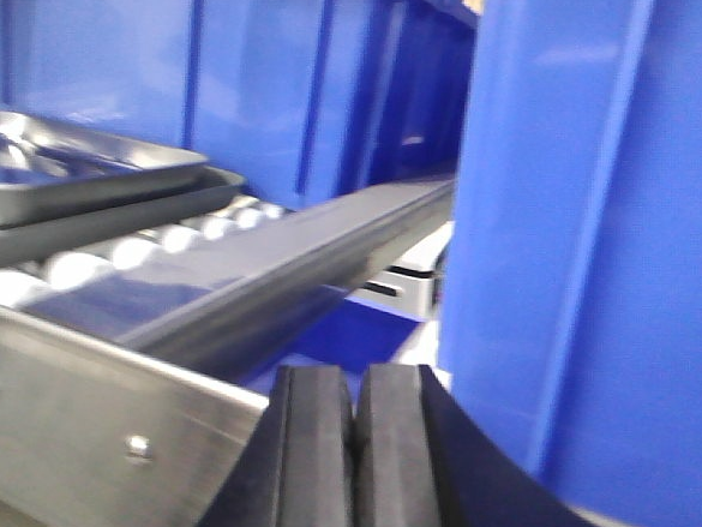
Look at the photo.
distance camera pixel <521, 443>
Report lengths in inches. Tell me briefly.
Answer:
Pixel <521, 443> sits 6.5 in from the camera.
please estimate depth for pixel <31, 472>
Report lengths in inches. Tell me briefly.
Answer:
The camera is separated from pixel <31, 472> by 6.6 in.
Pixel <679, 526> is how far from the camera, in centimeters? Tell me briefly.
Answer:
Pixel <679, 526> appears at a camera distance of 16.0 cm.
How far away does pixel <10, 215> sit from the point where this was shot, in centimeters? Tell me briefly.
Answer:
Pixel <10, 215> has a depth from the camera of 28.3 cm.
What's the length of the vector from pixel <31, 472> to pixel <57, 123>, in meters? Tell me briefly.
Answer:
The straight-line distance between pixel <31, 472> and pixel <57, 123> is 0.385 m.
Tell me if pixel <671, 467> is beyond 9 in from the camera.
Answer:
No.
